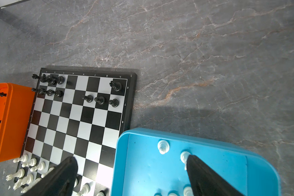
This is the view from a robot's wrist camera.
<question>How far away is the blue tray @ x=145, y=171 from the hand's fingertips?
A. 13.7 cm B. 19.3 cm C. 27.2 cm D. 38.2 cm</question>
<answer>A. 13.7 cm</answer>
